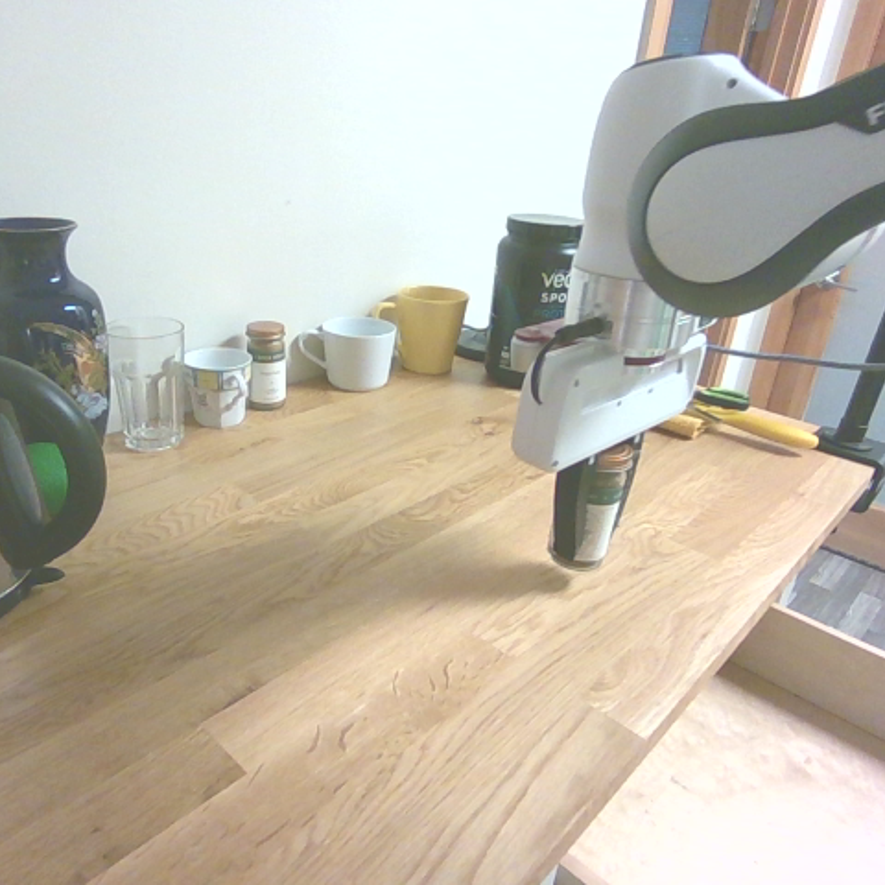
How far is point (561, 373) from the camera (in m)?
0.462
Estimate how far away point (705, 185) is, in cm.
33.6
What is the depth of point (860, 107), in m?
0.300
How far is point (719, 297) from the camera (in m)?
0.356
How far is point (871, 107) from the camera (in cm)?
29.7
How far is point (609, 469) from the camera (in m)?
0.583
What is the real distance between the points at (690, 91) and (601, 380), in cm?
18.1
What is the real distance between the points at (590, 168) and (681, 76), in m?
0.072
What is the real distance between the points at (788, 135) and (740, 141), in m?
0.019
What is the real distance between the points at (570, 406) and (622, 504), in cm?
15.8
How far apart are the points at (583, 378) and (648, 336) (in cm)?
5.4
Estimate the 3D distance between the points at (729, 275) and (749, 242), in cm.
1.8
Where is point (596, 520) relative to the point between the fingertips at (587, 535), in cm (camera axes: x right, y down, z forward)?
1.2, -1.1, 1.4
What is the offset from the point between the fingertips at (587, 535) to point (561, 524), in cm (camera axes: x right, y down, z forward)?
-2.7, -1.2, -2.1
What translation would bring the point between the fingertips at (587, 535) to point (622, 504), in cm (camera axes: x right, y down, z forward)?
2.8, -2.6, -0.2
